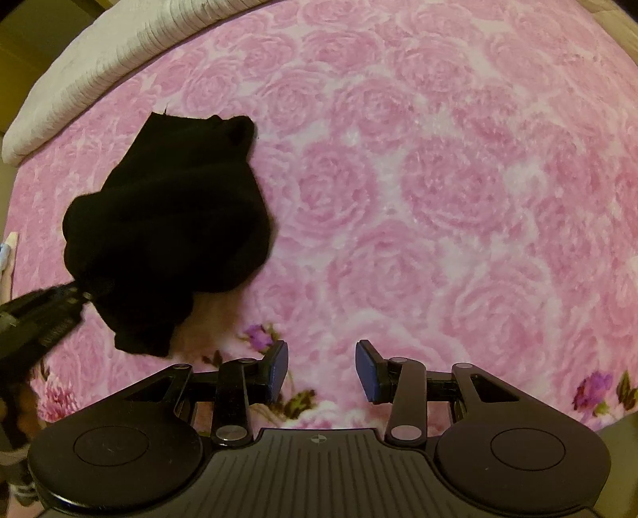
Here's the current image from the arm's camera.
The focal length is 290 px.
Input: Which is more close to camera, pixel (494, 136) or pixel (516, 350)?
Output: pixel (516, 350)
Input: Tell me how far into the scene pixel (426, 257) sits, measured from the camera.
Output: 0.295 m
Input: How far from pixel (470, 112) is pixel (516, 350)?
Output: 0.290 m
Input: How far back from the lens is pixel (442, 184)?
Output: 0.303 m
